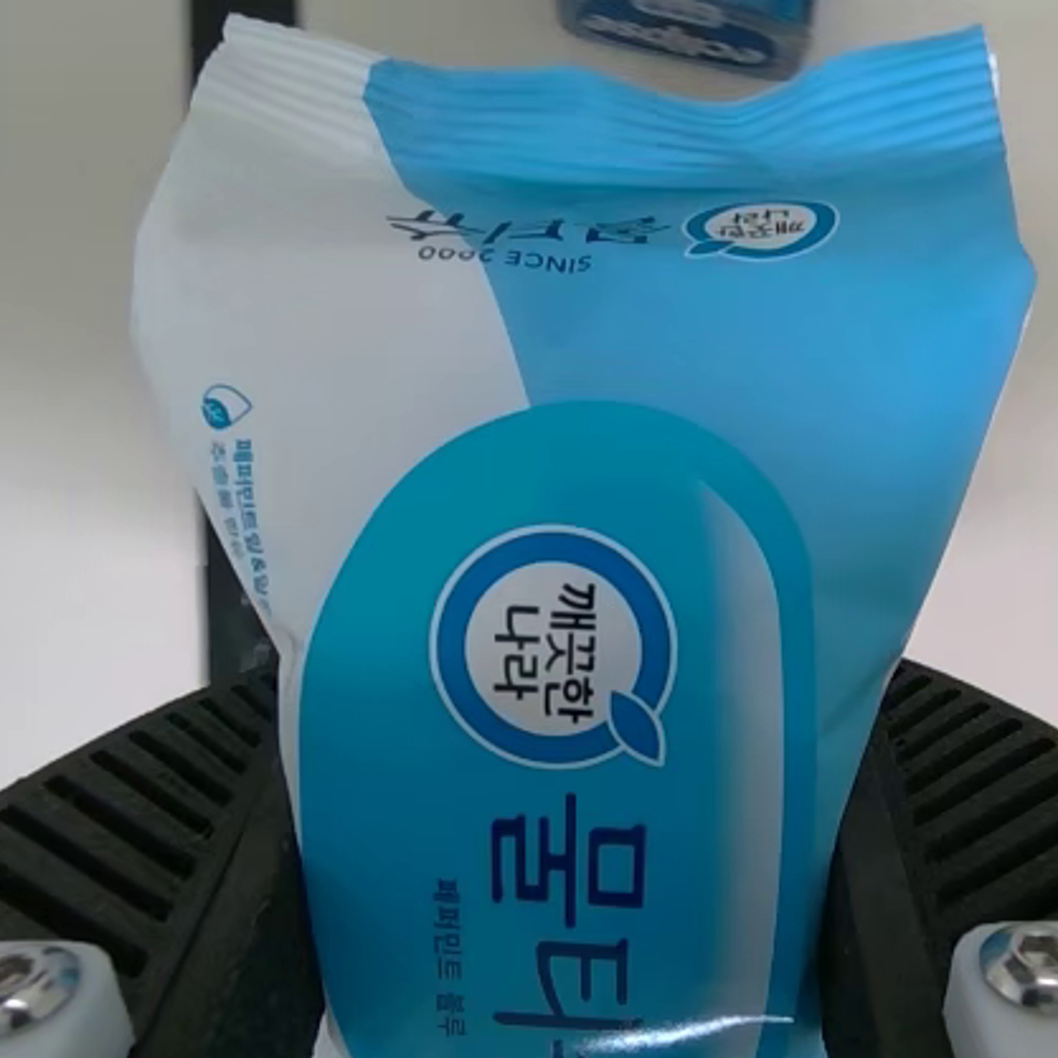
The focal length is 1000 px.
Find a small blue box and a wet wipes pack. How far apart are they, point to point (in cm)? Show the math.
Small blue box: pixel (739, 44), depth ≈ 15.9 cm
Wet wipes pack: pixel (559, 442), depth ≈ 7.8 cm
Difference across the image ≈ 8.0 cm
Depth difference = 15.9 - 7.8 = 8.1 cm
Total distance = √(difference across the image² + depth difference²) = √(8.0² + 8.1²) = 11.4 cm
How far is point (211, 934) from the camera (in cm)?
7.2
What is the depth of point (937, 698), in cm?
10.1
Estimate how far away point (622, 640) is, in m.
0.079
